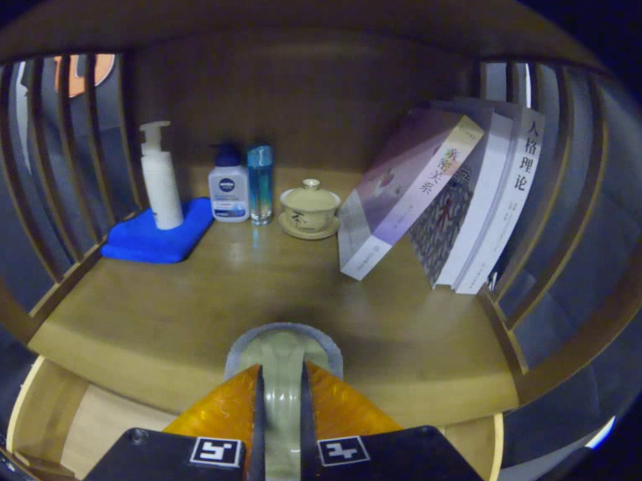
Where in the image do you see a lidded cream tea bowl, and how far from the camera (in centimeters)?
<310, 205>, 34.6 cm
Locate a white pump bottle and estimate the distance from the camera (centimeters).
<160, 180>, 31.6 cm
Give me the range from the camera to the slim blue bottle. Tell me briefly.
Roughly 36.6 cm from the viewpoint.
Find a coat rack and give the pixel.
I don't see the coat rack anywhere in the frame.
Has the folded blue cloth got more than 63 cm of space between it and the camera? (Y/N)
N.
